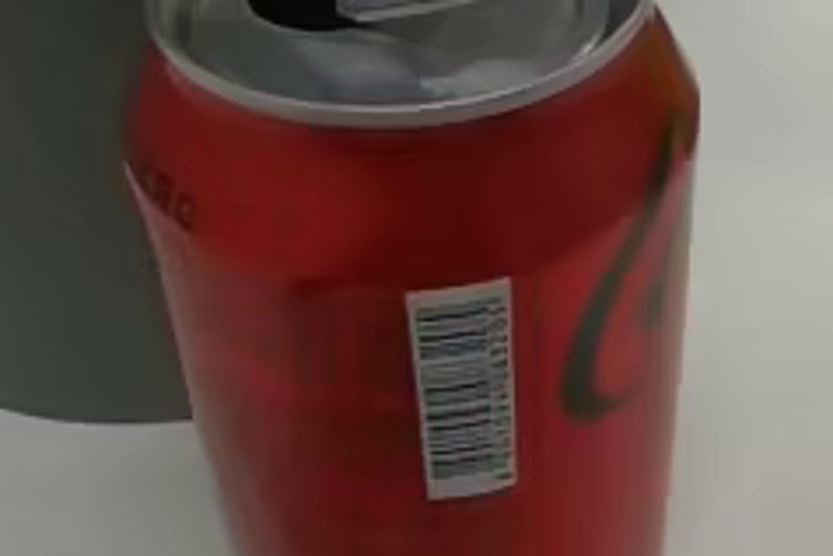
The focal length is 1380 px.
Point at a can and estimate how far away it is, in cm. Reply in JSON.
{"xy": [414, 215], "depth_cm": 13.3}
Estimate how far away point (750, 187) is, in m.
0.32
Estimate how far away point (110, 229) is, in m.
0.23
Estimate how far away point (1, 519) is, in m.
0.24
